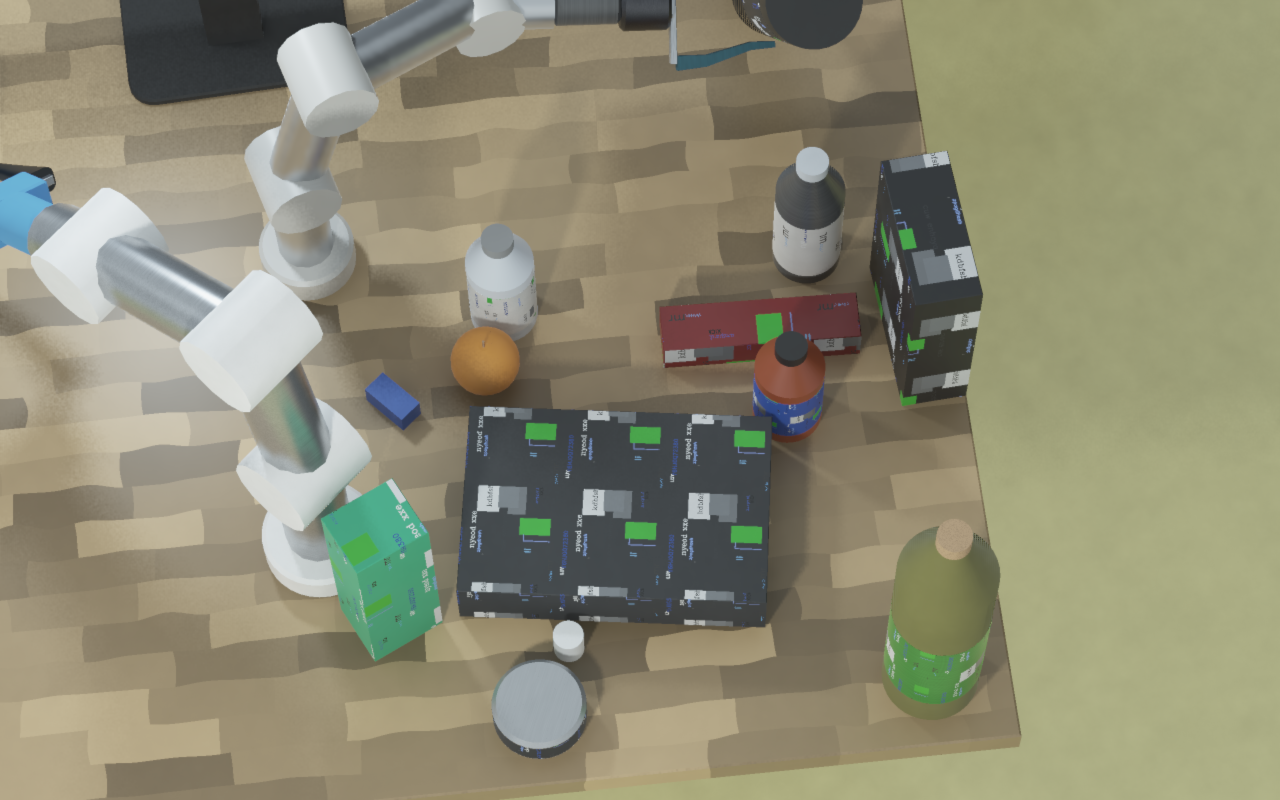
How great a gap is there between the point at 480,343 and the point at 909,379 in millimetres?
399

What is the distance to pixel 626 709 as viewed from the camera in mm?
3136

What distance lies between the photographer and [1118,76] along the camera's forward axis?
14.819 feet

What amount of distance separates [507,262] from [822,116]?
15.64 inches

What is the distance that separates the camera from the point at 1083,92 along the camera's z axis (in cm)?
450.7

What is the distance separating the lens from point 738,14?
3.318 m

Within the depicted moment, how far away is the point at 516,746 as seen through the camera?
309.6 cm

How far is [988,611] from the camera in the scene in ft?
9.657

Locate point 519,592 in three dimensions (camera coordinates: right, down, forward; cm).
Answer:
(-10.8, 17.3, 312.3)

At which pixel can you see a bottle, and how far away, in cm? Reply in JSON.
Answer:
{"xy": [808, 218], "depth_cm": 321.2}

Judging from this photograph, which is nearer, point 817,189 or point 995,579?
point 995,579

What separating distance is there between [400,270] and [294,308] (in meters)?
0.480

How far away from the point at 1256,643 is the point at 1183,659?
0.091 m

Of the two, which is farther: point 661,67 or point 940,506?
point 661,67

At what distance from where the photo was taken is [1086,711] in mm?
4132

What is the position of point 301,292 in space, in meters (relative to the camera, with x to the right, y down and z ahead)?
(-0.321, -0.102, 3.303)

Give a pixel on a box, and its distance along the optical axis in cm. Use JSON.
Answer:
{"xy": [615, 517], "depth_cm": 315.4}

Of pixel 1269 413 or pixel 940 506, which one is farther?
pixel 1269 413

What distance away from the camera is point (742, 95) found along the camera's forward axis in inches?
134.52
